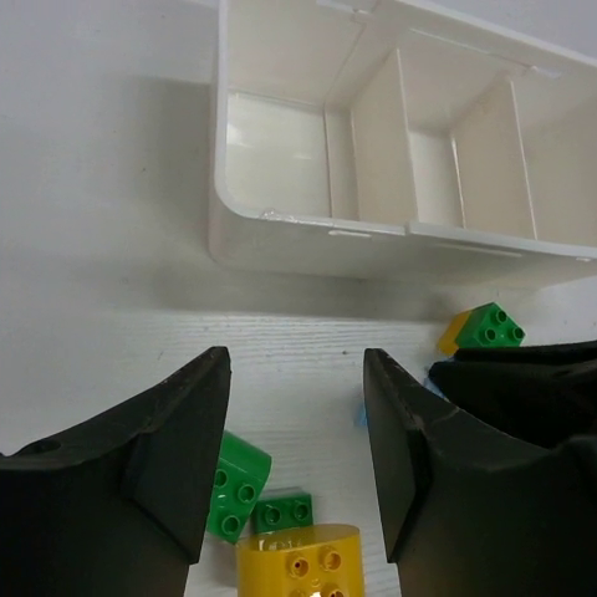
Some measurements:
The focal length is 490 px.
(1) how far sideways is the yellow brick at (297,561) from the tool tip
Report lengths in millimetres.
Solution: 5 mm to the left or so.
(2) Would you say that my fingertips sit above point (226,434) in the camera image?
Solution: Yes.
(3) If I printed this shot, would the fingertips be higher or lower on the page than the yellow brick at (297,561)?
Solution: In the shot, the fingertips appear higher than the yellow brick at (297,561).
